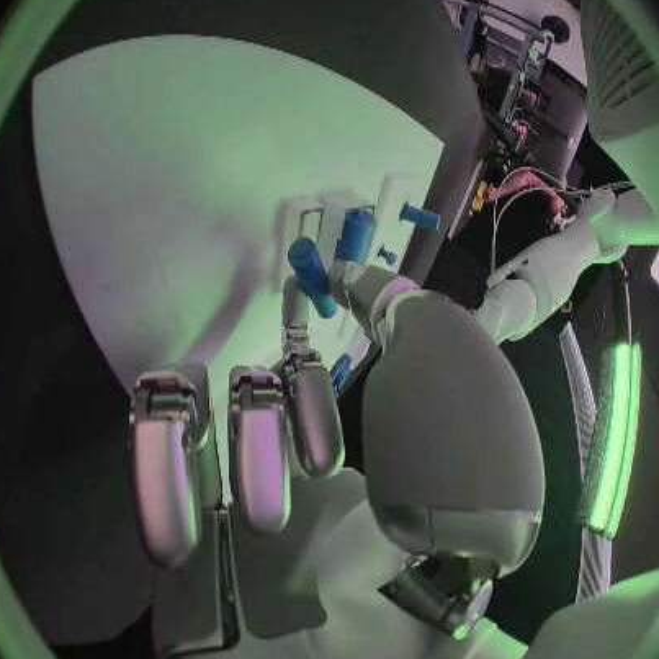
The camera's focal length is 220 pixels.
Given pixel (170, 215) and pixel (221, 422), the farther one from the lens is pixel (221, 422).
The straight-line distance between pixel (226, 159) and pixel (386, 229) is 7.5 inches.
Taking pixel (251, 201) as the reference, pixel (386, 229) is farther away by 5.2 inches.
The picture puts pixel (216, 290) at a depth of 4.4 inches.
